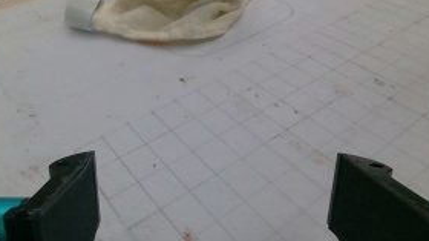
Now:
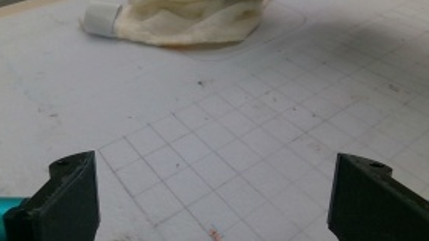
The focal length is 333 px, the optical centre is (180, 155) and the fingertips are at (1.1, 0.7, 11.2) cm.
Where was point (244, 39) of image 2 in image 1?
[227, 32]
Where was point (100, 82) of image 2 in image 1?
[79, 79]
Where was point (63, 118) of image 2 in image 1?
[42, 119]
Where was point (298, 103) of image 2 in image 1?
[281, 100]
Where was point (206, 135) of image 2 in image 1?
[184, 134]
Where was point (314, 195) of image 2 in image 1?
[292, 195]
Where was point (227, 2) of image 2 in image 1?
out of view
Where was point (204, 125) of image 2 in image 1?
[183, 123]
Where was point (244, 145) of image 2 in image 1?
[223, 143]
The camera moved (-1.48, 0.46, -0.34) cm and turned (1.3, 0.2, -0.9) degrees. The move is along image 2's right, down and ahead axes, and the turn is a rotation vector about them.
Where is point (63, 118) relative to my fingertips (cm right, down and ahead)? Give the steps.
In image 1: (42, 119)
Lens distortion: small
With the camera's turn undone = (42, 119) rotated by (-1.3, -0.2, 0.9) degrees = (41, 124)
Shift in x = 41 - 63 = -22 px
Pixels from centre = 41 - 180 = -139 px
Depth = (focal length * move right - pixels from centre * move ahead) / shift = (333 * (-1.48) - (-139) * (-0.34)) / (-22) = (-492.84 - 47.26) / (-22) = -540.1 / (-22) = 24.6 cm
Right of the camera = (x - centre x) * depth / focal length = (63 - 180) * 24.6 / 333 = -8.6 cm
Down from the camera = (y - centre y) * depth / focal length = (118 - 155) * 24.6 / 333 = -2.7 cm
Offset = (right, down, depth) - fingertips = (-8.6, -2.7, 24.6) - (1.1, 0.7, 11.2) = (-9.7, -3.4, 13.4) cm
Between the fingers? no
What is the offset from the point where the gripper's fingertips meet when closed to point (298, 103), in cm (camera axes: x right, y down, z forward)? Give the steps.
In image 1: (281, 100)
Lens distortion: small
With the camera's turn undone = (281, 100) rotated by (-1.3, -0.2, 0.9) degrees = (280, 109)
Shift in x = 280 - 298 = -18 px
Pixels from centre = 280 - 180 = 100 px
Depth = (focal length * move right - pixels from centre * move ahead) / shift = (333 * (-1.48) - 100 * (-0.34)) / (-18) = (-492.84 - (-34)) / (-18) = -458.84 / (-18) = 25.5 cm
Right of the camera = (x - centre x) * depth / focal length = (298 - 180) * 25.5 / 333 = 9.0 cm
Down from the camera = (y - centre y) * depth / focal length = (103 - 155) * 25.5 / 333 = -4.0 cm
Offset = (right, down, depth) - fingertips = (9.0, -4.0, 25.5) - (1.1, 0.7, 11.2) = (7.9, -4.7, 14.3) cm
Between the fingers? no
